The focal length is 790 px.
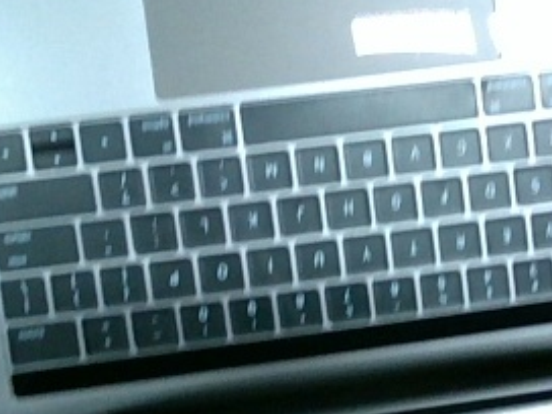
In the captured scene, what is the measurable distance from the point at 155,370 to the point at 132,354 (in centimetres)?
1.1

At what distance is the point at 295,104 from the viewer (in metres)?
0.31

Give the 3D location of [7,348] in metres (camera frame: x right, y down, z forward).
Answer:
(-0.103, 0.055, 0.324)

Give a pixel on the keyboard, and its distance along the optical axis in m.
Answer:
[348,232], 0.310 m

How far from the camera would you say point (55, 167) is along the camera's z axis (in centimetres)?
31.6

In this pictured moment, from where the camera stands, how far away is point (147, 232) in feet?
1.03

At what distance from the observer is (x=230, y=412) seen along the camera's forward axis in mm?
319

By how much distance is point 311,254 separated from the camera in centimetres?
31.2

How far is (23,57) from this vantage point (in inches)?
12.38

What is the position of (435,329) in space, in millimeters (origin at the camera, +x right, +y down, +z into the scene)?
(64, 49, 311)

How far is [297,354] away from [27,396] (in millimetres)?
106

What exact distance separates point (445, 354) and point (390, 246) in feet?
0.16

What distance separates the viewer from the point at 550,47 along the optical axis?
0.30 meters

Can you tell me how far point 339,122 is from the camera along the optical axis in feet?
1.01
